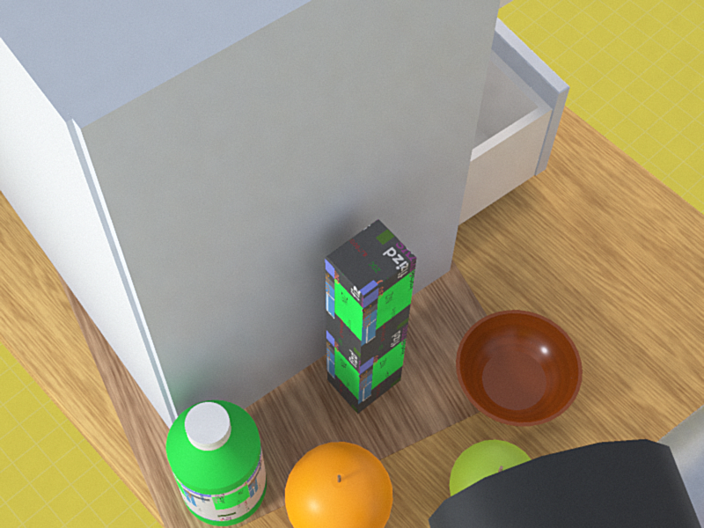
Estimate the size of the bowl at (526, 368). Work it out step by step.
Real size ≈ 10.0 cm
Edge pixels: (456, 368), (582, 368)
Apparent size = 582 - 456 = 126 px
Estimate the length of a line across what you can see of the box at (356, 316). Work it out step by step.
Real size ≈ 5.9 cm
Edge pixels: (326, 316), (408, 316)
Apparent size = 408 - 326 = 82 px
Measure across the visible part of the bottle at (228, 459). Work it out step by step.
Real size ≈ 6.2 cm
Edge pixels: (175, 477), (261, 449)
Apparent size = √((261 - 175)² + (477 - 449)²) = 90 px
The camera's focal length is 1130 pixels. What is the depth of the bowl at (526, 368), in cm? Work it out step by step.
Distance from the camera = focal length × real size / apparent size = 1130 × 10.0 / 126 = 89.7 cm
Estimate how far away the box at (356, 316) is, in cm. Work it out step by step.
Distance from the camera = focal length × real size / apparent size = 1130 × 5.9 / 82 = 81.3 cm
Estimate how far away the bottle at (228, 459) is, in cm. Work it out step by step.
Distance from the camera = focal length × real size / apparent size = 1130 × 6.2 / 90 = 77.8 cm
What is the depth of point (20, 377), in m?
1.826
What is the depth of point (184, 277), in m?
0.680
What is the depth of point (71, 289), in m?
0.951
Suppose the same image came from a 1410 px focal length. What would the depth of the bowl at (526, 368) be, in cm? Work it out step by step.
Distance from the camera = focal length × real size / apparent size = 1410 × 10.0 / 126 = 111.9 cm
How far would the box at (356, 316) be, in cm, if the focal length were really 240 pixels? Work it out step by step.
Distance from the camera = focal length × real size / apparent size = 240 × 5.9 / 82 = 17.3 cm
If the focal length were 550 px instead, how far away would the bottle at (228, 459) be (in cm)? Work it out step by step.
Distance from the camera = focal length × real size / apparent size = 550 × 6.2 / 90 = 37.9 cm
